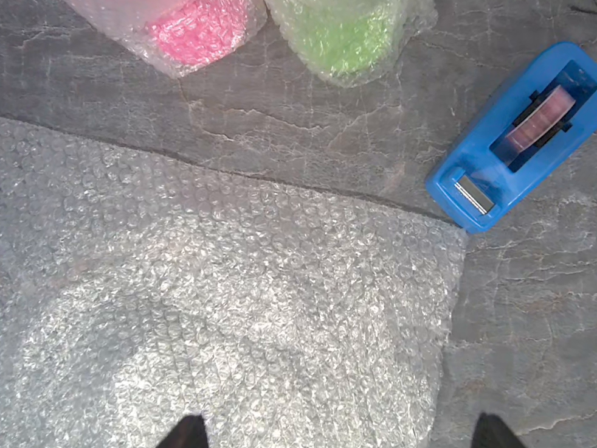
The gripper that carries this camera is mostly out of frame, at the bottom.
Euclidean distance to the blue tape dispenser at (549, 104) from fingertips: 21.8 cm
